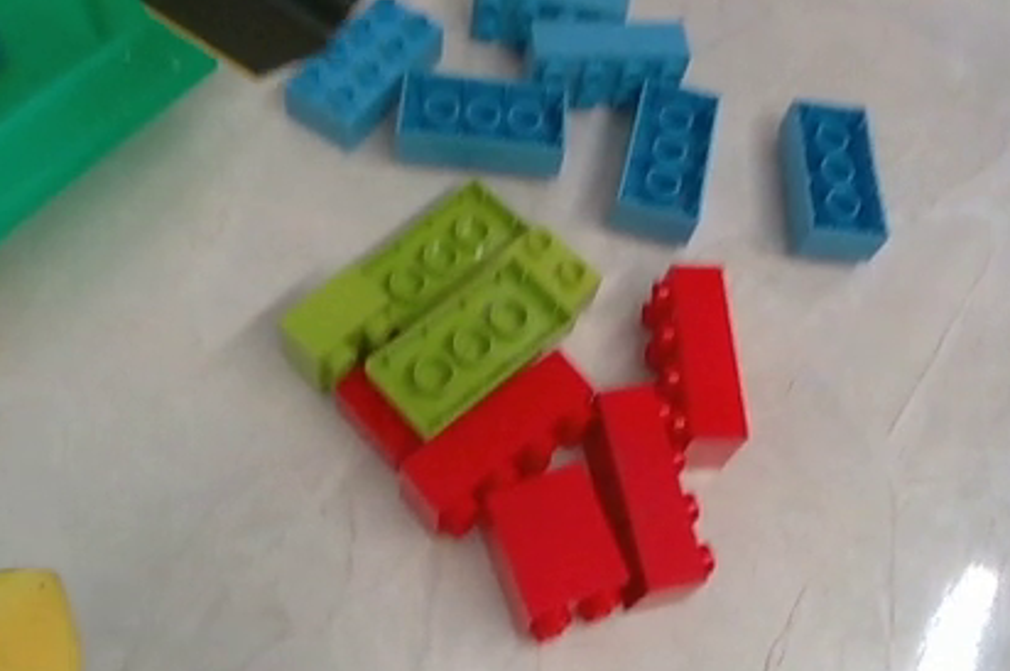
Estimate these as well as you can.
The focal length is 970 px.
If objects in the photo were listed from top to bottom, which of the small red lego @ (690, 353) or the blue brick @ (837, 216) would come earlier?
The blue brick
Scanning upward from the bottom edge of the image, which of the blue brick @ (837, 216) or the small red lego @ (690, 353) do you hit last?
The blue brick
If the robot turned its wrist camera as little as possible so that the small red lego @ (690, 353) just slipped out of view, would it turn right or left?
Left
